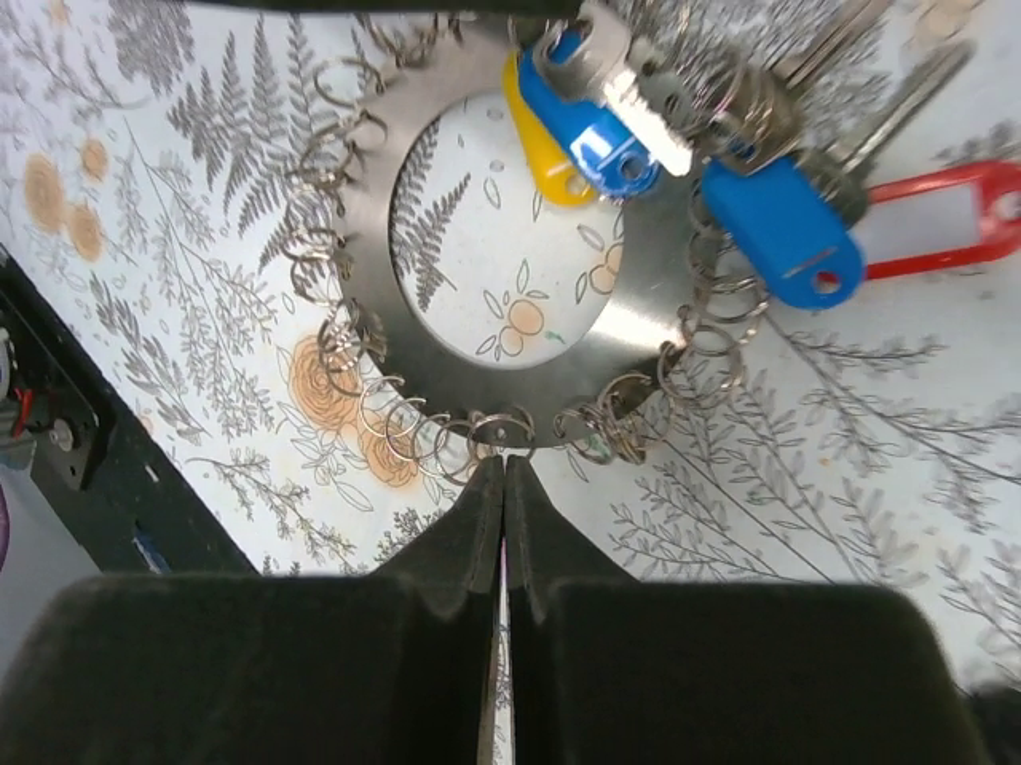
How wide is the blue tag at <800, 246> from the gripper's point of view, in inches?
About 0.8in
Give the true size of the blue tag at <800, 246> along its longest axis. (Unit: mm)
About 39mm
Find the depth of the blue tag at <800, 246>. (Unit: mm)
About 147mm
